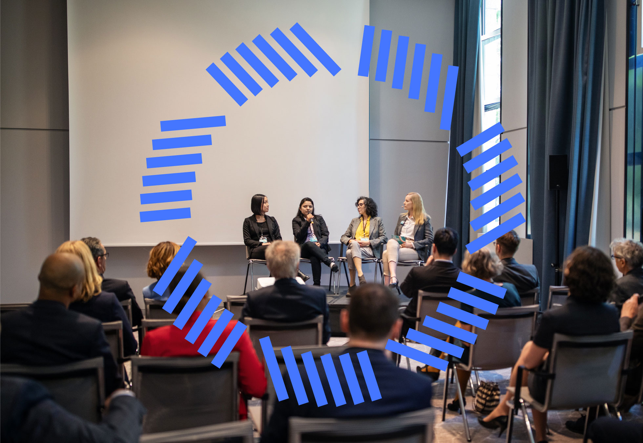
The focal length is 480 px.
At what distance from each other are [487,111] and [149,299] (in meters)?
5.85

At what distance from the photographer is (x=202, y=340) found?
6.42ft

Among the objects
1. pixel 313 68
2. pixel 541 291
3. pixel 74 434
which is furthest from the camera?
pixel 313 68

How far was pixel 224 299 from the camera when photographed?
6980mm

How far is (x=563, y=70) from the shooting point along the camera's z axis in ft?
17.5

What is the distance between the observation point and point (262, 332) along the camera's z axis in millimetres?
2523

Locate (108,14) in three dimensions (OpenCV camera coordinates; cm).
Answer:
(-270, -262, 613)

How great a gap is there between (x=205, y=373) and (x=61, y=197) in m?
5.53

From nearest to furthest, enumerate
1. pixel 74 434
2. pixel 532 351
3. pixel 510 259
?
1. pixel 74 434
2. pixel 532 351
3. pixel 510 259

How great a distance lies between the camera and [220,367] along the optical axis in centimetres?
188

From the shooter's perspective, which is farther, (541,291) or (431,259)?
(541,291)

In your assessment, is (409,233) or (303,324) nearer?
(303,324)

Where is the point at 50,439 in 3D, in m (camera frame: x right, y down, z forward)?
(-0.67, 0.54, 1.20)

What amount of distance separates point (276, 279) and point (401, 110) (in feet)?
17.4

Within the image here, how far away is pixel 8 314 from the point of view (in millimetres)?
1788

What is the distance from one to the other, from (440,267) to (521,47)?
4.29 meters

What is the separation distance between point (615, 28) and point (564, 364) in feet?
13.6

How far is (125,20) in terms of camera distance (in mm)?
6180

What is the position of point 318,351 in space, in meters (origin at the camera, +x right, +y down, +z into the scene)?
(-0.01, 0.52, 1.93)

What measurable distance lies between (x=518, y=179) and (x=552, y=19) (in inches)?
76.5

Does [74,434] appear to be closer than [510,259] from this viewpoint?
Yes

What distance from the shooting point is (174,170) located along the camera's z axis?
248 inches

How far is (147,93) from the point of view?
6273mm
